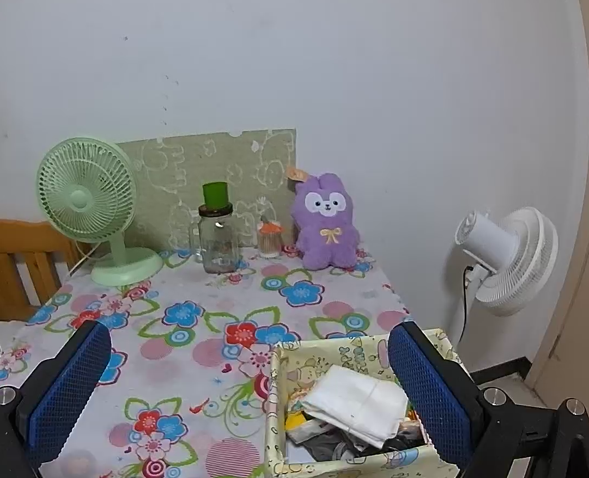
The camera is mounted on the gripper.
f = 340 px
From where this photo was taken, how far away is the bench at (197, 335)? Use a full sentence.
Measured from the camera, the bench at (197, 335) is 504 millimeters away.
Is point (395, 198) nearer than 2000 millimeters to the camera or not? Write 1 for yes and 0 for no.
1
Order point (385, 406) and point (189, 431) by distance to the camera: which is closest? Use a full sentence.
In this photo, of point (385, 406) and point (189, 431), the one closer to the camera is point (385, 406).
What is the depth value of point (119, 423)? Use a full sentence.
From where the picture was taken, point (119, 423) is about 324 millimeters away.
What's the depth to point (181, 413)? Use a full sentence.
From the lens, point (181, 413) is about 356 millimeters away.
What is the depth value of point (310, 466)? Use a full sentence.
Point (310, 466) sits 205 millimeters from the camera.
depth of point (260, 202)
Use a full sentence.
The camera is separated from point (260, 202) by 807 millimeters.
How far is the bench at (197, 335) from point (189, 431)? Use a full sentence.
Measured point to point, the bench at (197, 335) and point (189, 431) are 191 millimeters apart.
